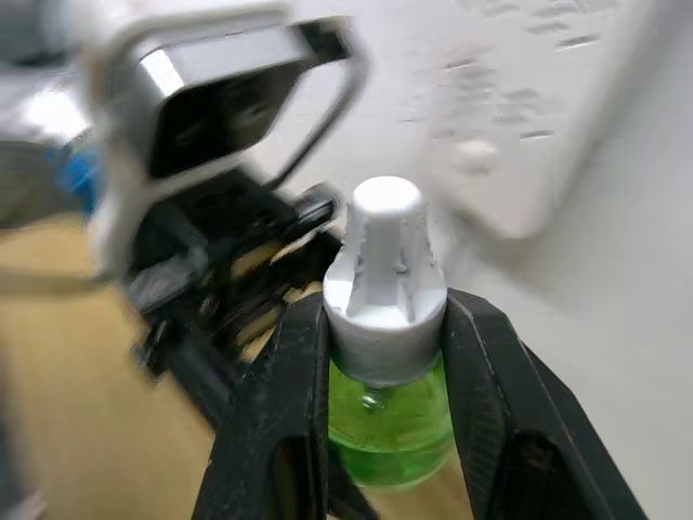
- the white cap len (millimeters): 44
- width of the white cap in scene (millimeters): 24
